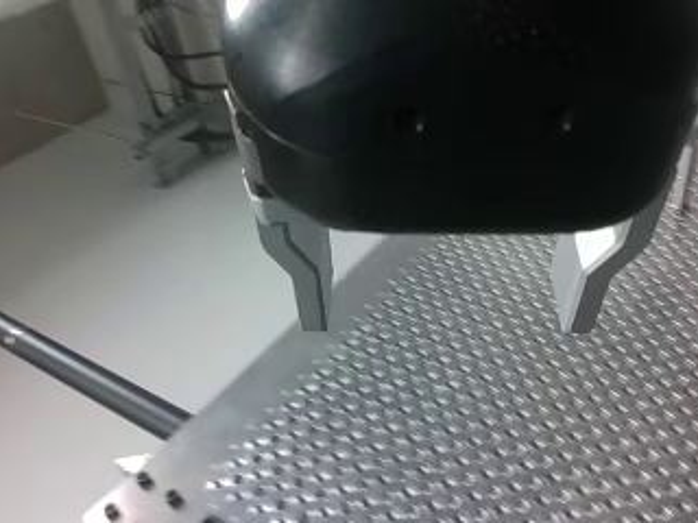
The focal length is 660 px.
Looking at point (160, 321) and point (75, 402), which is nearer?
point (75, 402)

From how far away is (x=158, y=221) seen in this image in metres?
2.164

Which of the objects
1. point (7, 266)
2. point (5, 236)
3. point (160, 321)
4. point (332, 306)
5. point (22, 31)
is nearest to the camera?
point (332, 306)

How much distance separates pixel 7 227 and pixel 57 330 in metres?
0.633

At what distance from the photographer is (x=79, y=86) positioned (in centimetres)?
279.7

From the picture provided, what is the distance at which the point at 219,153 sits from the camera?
2500 mm

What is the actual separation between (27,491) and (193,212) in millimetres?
988

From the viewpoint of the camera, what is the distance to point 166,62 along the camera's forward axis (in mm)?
2211

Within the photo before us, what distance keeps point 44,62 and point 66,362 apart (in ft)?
7.747

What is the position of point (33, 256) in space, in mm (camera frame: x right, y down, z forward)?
(-949, -15, 2091)

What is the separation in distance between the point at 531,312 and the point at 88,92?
2.672 metres

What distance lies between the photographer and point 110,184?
7.878 feet

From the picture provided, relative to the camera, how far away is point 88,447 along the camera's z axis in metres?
1.527

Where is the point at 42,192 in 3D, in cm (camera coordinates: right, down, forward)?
(-106.2, -23.7, 241.0)

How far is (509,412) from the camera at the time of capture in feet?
1.606

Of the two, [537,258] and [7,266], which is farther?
[7,266]

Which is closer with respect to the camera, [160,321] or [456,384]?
[456,384]

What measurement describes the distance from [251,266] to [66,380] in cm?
127.2

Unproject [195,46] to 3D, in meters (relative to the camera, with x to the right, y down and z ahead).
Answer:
(-0.501, -0.704, 2.251)

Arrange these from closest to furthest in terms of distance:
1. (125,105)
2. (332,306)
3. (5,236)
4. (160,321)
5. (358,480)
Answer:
(358,480)
(332,306)
(160,321)
(5,236)
(125,105)

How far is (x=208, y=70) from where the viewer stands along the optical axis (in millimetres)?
2309

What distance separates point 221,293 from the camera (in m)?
1.828

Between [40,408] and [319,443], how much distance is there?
4.514 feet
